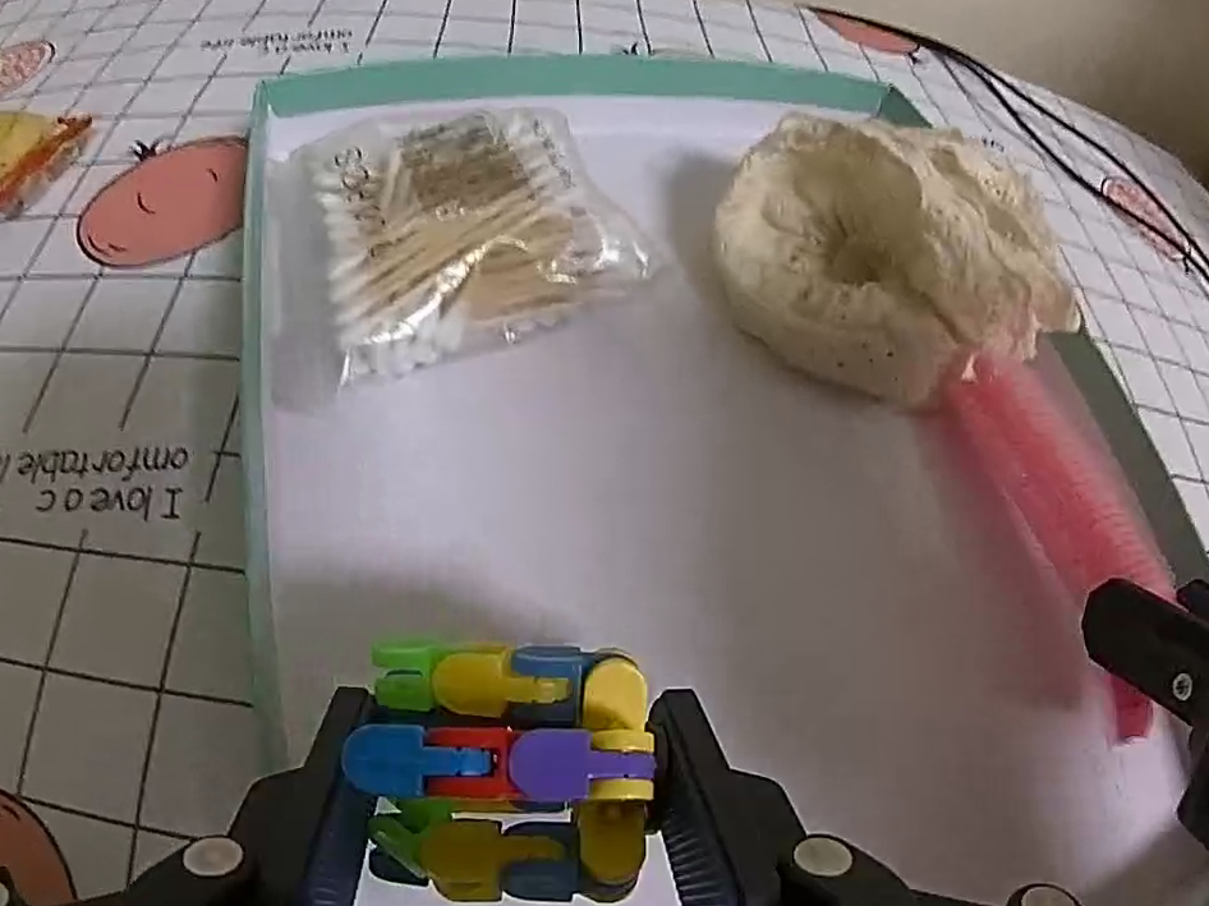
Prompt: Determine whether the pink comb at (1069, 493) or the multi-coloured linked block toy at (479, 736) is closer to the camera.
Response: The multi-coloured linked block toy.

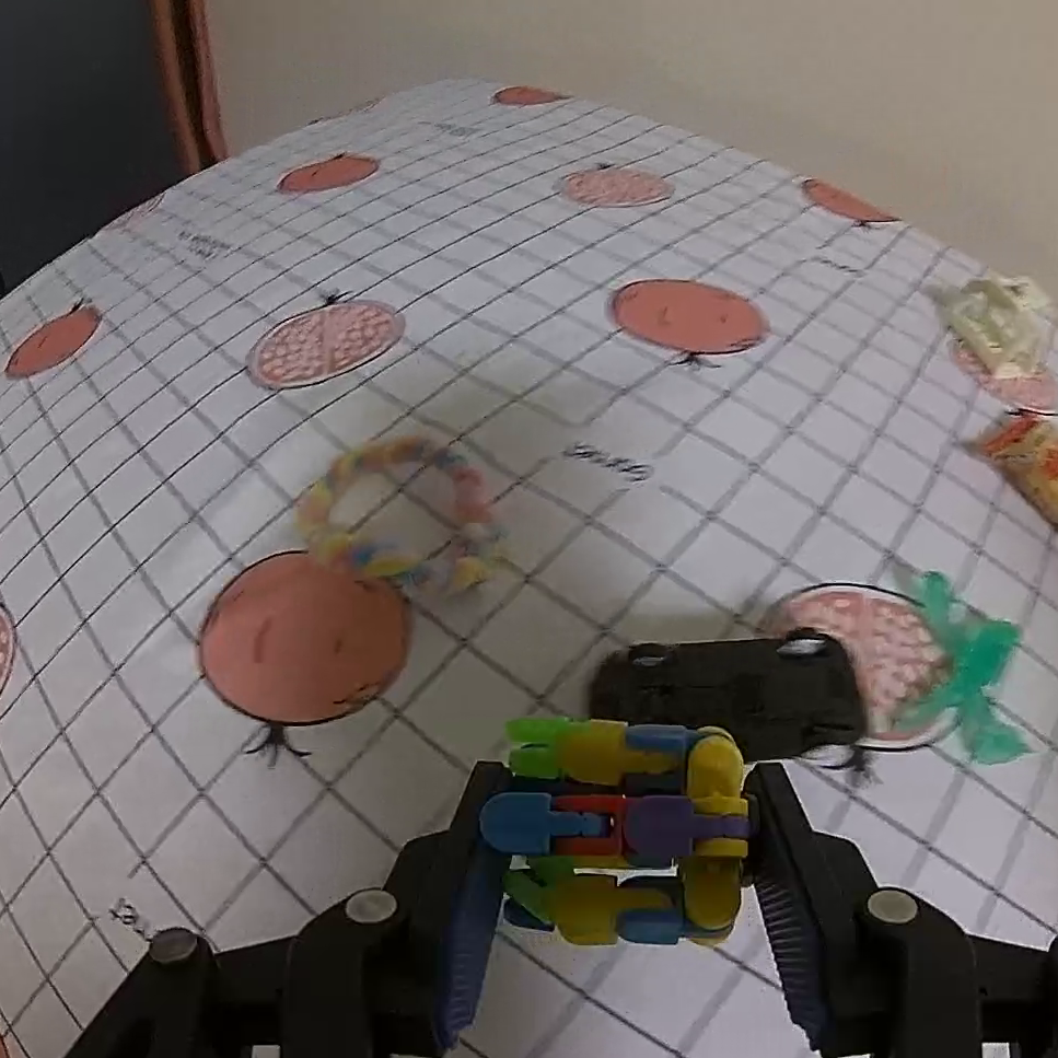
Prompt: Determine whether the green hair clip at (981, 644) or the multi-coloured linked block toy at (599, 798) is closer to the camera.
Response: The multi-coloured linked block toy.

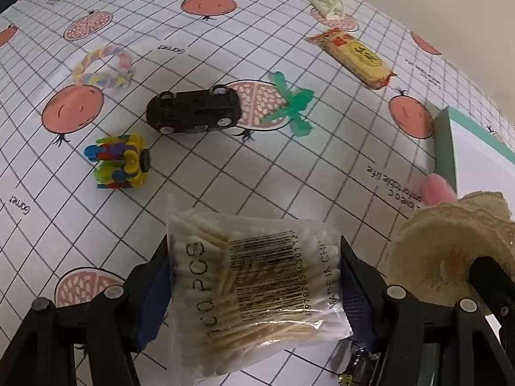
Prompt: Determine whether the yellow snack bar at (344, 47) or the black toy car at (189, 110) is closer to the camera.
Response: The black toy car.

